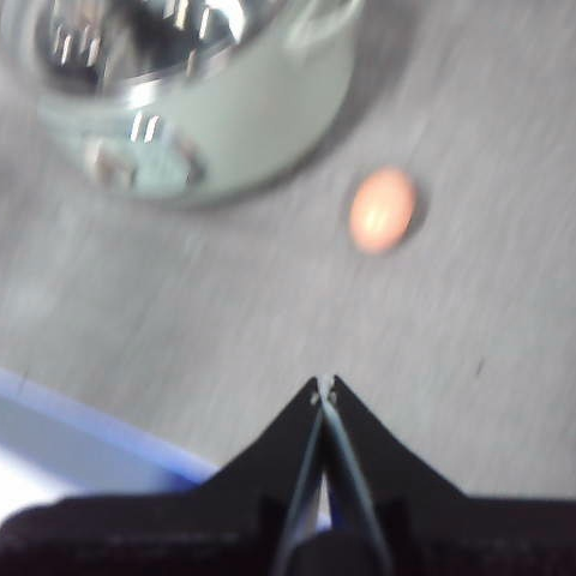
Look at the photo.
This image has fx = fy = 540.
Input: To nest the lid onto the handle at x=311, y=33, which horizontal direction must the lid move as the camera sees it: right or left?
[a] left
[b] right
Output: b
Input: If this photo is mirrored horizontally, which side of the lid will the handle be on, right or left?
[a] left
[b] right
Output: a
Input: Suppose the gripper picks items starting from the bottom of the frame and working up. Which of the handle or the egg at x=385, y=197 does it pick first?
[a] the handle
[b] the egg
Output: b
